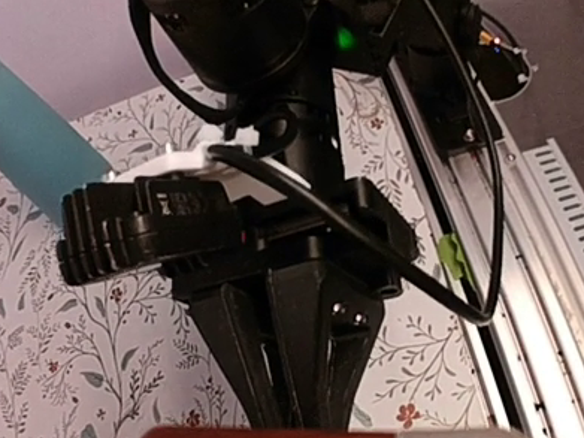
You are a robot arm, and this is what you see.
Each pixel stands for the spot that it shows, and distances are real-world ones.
Pixel (427, 229) and pixel (474, 377) sit about 0.142 m from each other.
In the real scene, pixel (266, 60) and pixel (142, 260) are separated by 0.114 m, point to point.
Pixel (106, 266) is at a depth of 0.121 m.
